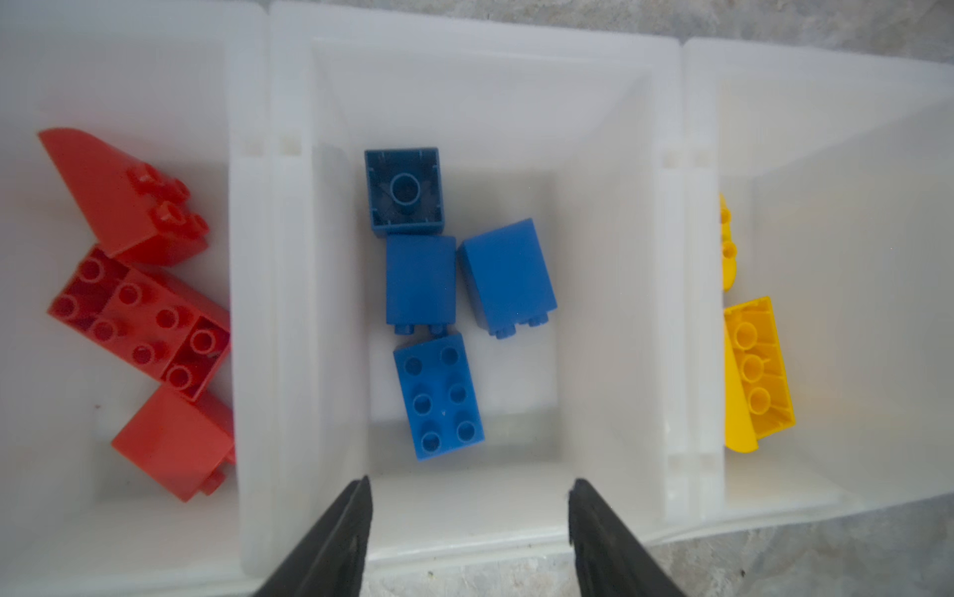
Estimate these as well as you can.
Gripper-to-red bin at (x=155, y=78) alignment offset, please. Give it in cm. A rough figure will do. left 9 centimetres, then up 10 centimetres
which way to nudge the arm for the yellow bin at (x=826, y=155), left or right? right
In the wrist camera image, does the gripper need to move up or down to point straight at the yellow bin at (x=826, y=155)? up
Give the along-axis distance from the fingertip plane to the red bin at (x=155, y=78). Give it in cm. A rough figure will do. approximately 6 centimetres
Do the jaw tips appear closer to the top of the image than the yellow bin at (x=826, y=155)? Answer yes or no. no
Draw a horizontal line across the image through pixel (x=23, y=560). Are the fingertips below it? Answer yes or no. no
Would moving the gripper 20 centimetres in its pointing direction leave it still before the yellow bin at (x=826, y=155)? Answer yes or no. no
